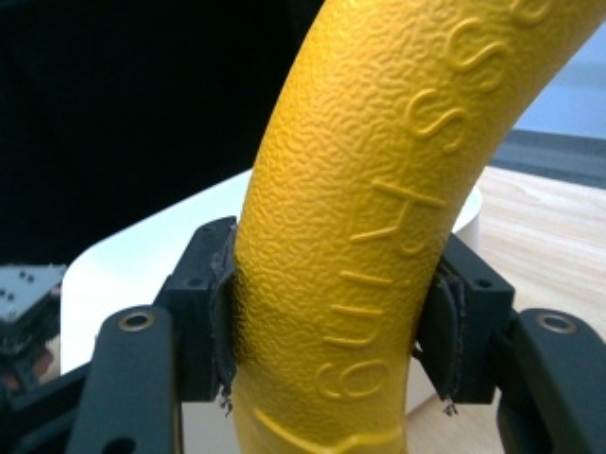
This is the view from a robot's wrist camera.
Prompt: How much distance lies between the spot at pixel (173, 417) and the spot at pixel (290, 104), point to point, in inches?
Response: 2.0 inches

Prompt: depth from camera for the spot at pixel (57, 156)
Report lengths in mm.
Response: 1088 millimeters

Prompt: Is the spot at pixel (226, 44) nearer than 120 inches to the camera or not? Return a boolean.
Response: true

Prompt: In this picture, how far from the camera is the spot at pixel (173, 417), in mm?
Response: 50 millimeters

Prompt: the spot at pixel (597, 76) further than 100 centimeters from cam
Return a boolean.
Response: true

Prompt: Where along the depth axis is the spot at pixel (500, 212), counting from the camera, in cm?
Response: 46.4 centimeters

